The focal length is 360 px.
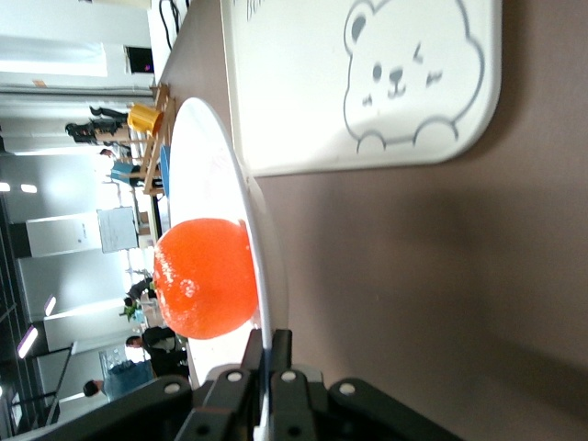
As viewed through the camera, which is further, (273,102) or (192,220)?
(273,102)

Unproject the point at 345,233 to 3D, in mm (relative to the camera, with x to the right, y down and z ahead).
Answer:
(40, 10, 286)

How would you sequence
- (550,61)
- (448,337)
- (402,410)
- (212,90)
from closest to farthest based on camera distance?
(402,410), (550,61), (448,337), (212,90)

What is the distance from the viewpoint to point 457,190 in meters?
0.185

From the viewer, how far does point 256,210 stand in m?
0.178

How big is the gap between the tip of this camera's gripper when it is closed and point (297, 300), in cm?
22.7

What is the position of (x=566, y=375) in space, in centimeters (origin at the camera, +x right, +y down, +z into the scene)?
(11.3, 6.4, 14.8)

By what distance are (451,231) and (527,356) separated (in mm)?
68

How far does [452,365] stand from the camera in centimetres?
20.2

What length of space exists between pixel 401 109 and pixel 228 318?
0.160m

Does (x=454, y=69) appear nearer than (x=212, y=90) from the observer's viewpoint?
Yes

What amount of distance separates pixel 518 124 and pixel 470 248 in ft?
0.209

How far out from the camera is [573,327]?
0.143m

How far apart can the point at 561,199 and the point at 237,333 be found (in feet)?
0.684

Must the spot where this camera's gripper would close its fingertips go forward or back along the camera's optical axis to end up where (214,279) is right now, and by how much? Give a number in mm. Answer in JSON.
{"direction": "forward", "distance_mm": 40}

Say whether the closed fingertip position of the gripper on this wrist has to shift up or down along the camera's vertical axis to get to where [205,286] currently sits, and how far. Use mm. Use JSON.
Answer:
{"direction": "up", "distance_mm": 23}

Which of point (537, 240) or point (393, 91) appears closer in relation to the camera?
point (537, 240)

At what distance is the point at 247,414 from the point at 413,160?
0.158 metres

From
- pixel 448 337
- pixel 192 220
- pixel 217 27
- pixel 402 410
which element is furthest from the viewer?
pixel 217 27

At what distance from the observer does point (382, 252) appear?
0.247m

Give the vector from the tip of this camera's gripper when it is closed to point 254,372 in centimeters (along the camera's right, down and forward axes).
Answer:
(-0.4, -0.6, -3.8)

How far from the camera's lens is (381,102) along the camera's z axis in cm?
22.5

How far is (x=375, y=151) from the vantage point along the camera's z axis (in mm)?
235

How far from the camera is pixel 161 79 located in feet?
3.573

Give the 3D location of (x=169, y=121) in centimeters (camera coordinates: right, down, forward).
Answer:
(-34.4, -27.2, 96.0)

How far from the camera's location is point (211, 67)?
1.875ft

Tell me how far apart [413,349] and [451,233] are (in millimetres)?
86
